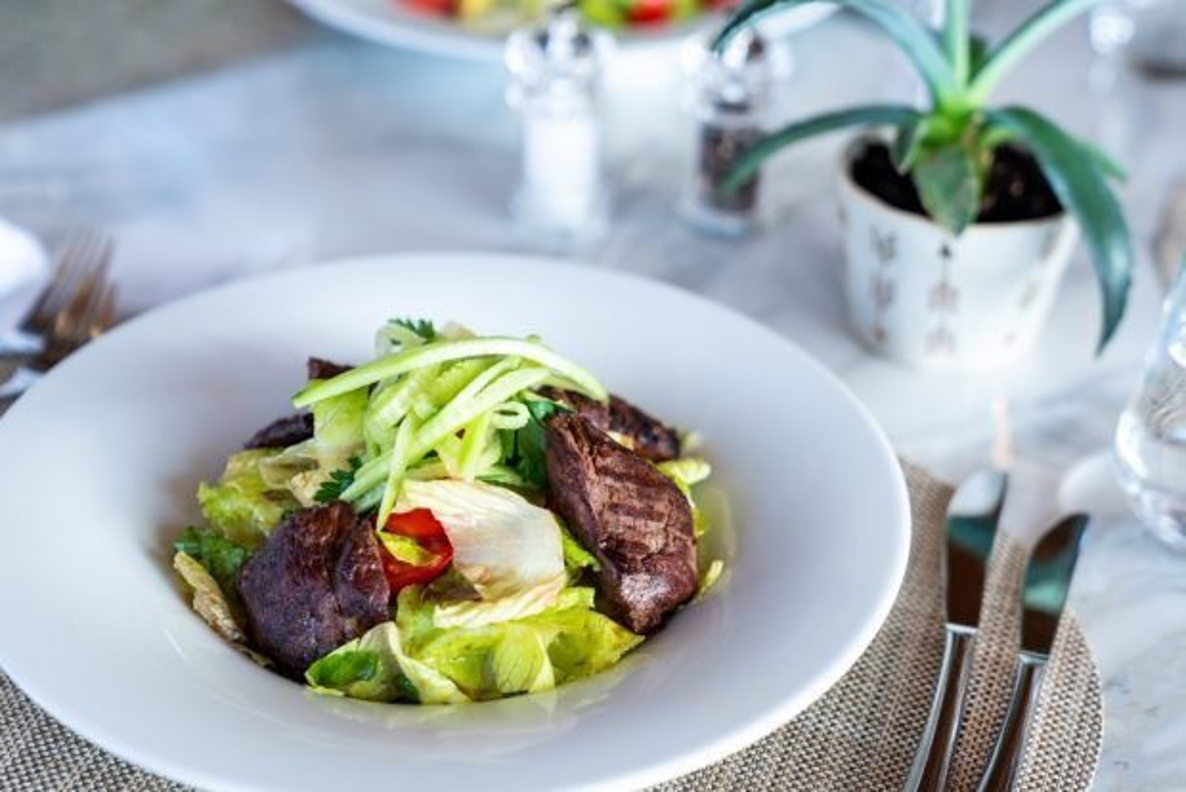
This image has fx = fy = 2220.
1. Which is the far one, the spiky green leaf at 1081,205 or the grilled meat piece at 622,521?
the spiky green leaf
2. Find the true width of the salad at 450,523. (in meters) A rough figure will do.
0.16 m
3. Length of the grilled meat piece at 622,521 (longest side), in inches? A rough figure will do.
3 in
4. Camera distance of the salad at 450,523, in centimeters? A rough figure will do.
70 cm
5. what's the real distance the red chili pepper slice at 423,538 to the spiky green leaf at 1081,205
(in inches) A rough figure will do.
11 in
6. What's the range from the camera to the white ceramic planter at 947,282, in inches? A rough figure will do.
34 in
